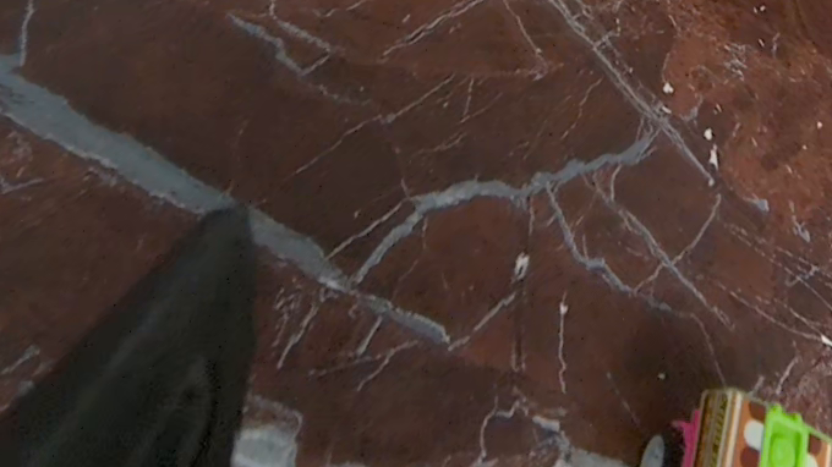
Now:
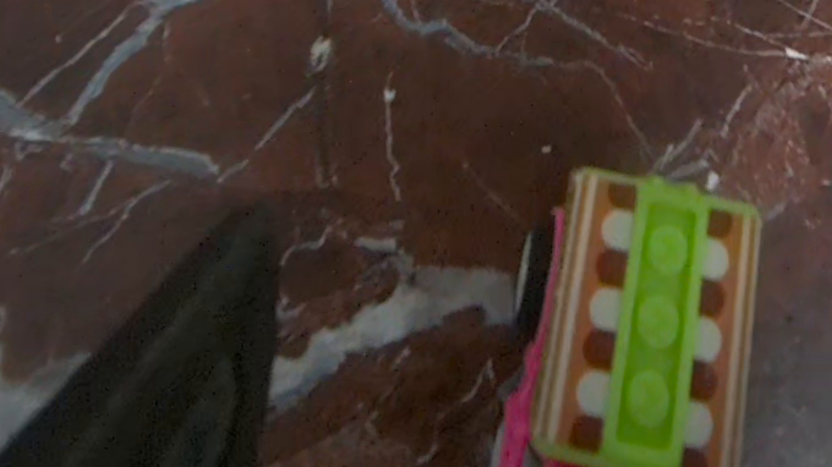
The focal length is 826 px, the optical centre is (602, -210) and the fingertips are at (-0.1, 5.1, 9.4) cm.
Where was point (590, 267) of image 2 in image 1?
[737, 455]
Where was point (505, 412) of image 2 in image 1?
out of view
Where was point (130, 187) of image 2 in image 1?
[391, 340]
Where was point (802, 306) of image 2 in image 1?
out of view
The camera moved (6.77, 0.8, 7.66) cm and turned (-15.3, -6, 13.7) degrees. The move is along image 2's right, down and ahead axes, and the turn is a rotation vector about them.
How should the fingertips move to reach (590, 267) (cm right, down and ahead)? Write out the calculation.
Same point in image 1: (737, 455)
Lens distortion: small
With the camera's turn undone = (737, 455) rotated by (15.3, 6, -13.7) degrees = (913, 113)
Disparity in x = 913 - 590 = 323 px
Pixels from centre = 913 - 602 = 311 px
Depth = (focal length × move right - pixels from centre × move ahead) / disparity = (826 × 6.77 - 311 × 7.66) / 323 = (5592.02 - 2382.26) / 323 = 3209.76 / 323 = 9.9 cm
Right of the camera ≈ -0.1 cm
Down from the camera ≈ 5.4 cm
From the fingertips = (right, down, depth) - fingertips = (-0.1, 5.4, 9.9) - (-0.1, 5.1, 9.4) = (0.0, 0.3, 0.5) cm
Would the fingertips close on that exact spot? yes
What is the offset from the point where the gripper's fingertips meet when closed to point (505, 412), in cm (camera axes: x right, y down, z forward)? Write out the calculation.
Same point in image 1: out of view, so can't triangulate
Depth ≈ 11.5 cm
Right of the camera ≈ -1.3 cm
Down from the camera ≈ 8.1 cm
From the fingertips = (right, down, depth) - fingertips = (-1.3, 8.1, 11.5) - (-0.1, 5.1, 9.4) = (-1.2, 3.0, 2.1) cm
Would the fingertips close on that exact spot? no
